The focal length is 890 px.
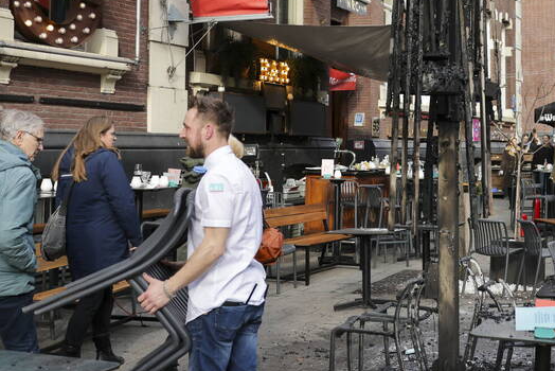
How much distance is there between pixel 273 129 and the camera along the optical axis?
16451 mm

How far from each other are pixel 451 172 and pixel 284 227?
7.31 meters

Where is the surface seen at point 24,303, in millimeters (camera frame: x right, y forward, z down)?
(-1517, 5564, 715)

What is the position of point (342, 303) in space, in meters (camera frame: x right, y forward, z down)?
(0.74, 10.10, 1.35)

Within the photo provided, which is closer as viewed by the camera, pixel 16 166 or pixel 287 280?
pixel 16 166

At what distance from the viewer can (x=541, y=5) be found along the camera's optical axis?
40.7 meters

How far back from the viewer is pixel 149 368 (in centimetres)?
466

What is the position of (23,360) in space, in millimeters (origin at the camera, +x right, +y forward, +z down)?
(-1128, 4117, 785)

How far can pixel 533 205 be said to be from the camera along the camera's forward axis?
57.3 feet

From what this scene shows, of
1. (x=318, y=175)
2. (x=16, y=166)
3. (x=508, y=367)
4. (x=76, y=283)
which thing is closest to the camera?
(x=76, y=283)

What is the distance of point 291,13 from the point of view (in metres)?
17.0

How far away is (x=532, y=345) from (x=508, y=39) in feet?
95.4

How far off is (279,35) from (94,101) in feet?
10.8

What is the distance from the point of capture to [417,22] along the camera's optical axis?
5.80 meters

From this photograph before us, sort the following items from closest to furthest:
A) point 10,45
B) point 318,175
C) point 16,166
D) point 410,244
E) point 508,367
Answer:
point 16,166 → point 508,367 → point 10,45 → point 410,244 → point 318,175

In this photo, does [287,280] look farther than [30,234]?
Yes

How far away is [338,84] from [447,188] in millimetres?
13182

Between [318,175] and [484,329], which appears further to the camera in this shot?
[318,175]

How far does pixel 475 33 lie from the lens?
6.10m

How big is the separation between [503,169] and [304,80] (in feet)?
36.0

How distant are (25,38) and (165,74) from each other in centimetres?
255

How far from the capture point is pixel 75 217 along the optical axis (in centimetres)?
680

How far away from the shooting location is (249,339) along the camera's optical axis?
455 cm
